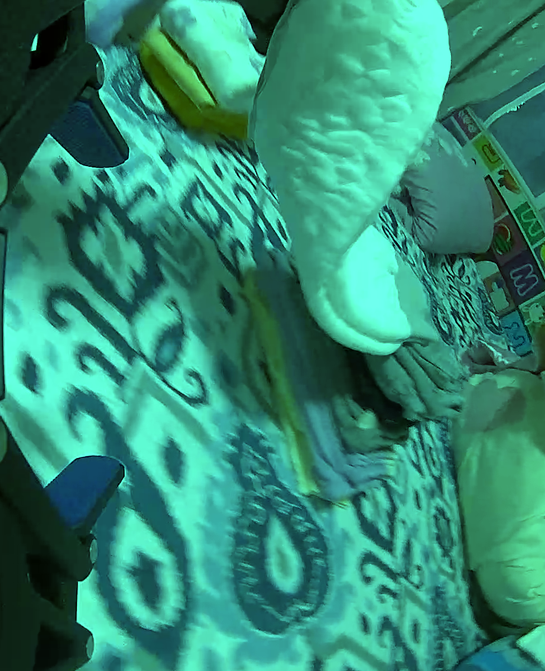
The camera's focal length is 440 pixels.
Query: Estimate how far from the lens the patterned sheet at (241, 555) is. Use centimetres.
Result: The depth is 35.1 centimetres.
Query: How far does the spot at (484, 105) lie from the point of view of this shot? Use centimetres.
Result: 149.2 centimetres, roughly.
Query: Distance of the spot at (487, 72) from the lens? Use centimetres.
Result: 143.7 centimetres, roughly.
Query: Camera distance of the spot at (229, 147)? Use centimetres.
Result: I'd say 64.7 centimetres.
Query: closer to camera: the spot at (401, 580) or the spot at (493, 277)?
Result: The spot at (401, 580) is the nearer one.
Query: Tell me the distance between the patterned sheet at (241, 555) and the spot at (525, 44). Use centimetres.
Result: It's about 200.4 centimetres.
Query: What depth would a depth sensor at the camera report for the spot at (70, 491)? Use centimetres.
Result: The spot at (70, 491) sits about 10.4 centimetres away.
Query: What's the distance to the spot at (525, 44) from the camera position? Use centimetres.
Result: The depth is 130.7 centimetres.
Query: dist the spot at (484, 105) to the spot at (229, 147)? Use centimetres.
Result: roughly 143.1 centimetres
